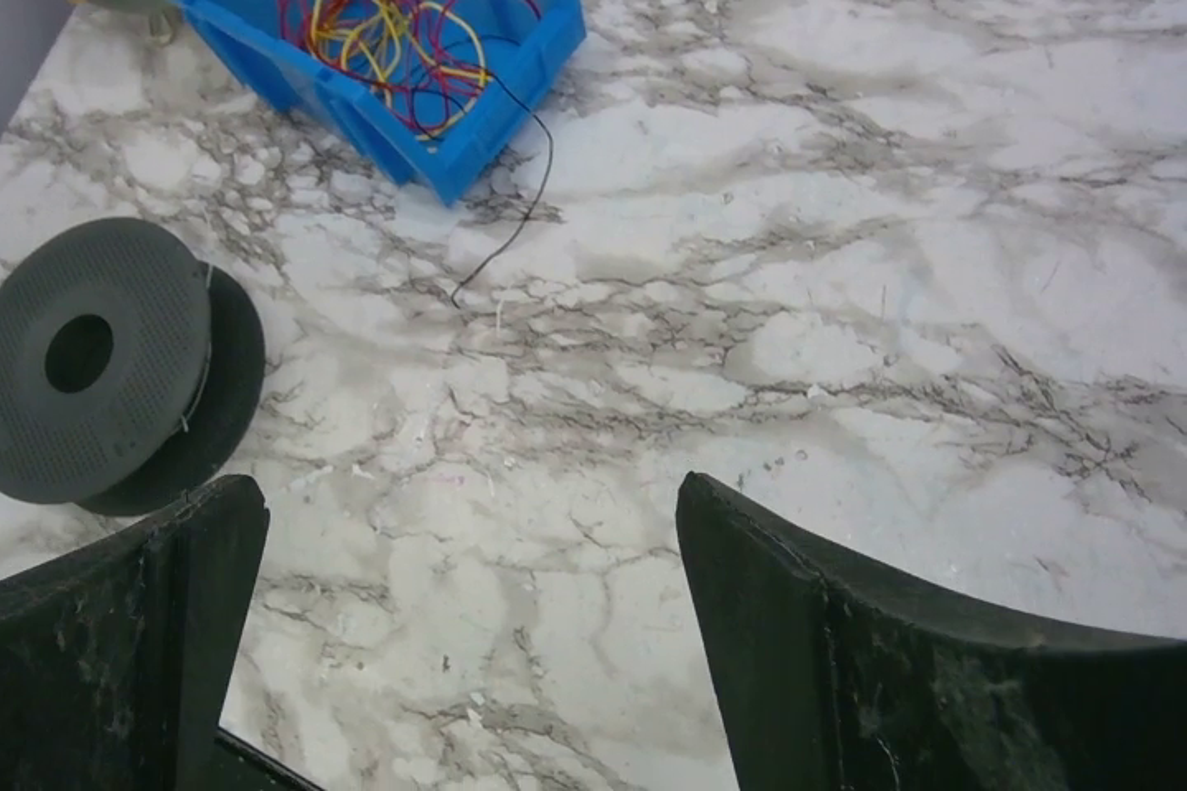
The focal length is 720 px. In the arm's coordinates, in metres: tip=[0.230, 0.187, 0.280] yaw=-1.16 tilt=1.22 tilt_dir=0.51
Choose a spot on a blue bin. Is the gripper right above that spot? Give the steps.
Blue bin: pixel (530, 45)
Spot straight below the gripper: (616, 586)
Offset right in the image ≈ -0.026 m
Offset up in the image ≈ 0.329 m
Image right, in the arm's axes = (cos(yaw), sin(yaw)) = (cos(-1.16), sin(-1.16)) = (0.399, -0.917)
Image up, in the arm's axes = (-sin(yaw), cos(yaw)) = (0.917, 0.399)
Move = offset right × image right + offset up × image up = -0.026 × (0.399, -0.917) + 0.329 × (0.917, 0.399) = (0.291, 0.155) m
Goal = tip + move = (0.230, 0.187) + (0.291, 0.155) = (0.521, 0.342) m
Distance to move = √(0.291² + 0.155²) = 0.330 m
Lined up (within 0.02 m)? 0.330 ≥ 0.02, so no
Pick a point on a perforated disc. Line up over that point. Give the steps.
Perforated disc: pixel (88, 345)
Spot straight below the gripper: (616, 586)
Offset right in the image ≈ -0.337 m
Offset up in the image ≈ 0.163 m
Image right, in the arm's axes = (cos(yaw), sin(yaw)) = (cos(-1.16), sin(-1.16)) = (0.399, -0.917)
Image up, in the arm's axes = (-sin(yaw), cos(yaw)) = (0.917, 0.399)
Move = offset right × image right + offset up × image up = -0.337 × (0.399, -0.917) + 0.163 × (0.917, 0.399) = (0.015, 0.374) m
Goal = tip + move = (0.230, 0.187) + (0.015, 0.374) = (0.245, 0.561) m
Distance to move = √(0.015² + 0.374²) = 0.374 m
Already lined up (within 0.02 m)? 0.374 ≥ 0.02, so no
